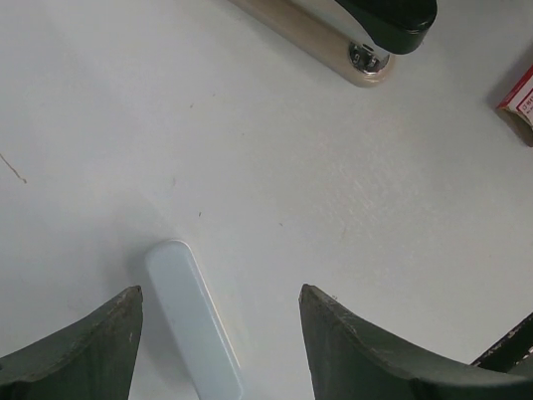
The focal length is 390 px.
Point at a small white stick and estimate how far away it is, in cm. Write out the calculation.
Location: (194, 338)
Endpoints: (173, 336), (219, 316)
Size in the image = sqrt((219 - 173)^2 + (336 - 316)^2) = 50 px
Actual size ≈ 3.1 cm
Depth = focal length * actual size / size in the image = 390 * 3.1 / 50 = 24.2 cm
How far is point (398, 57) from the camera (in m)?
0.264
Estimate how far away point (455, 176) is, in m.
0.270
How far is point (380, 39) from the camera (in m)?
0.216
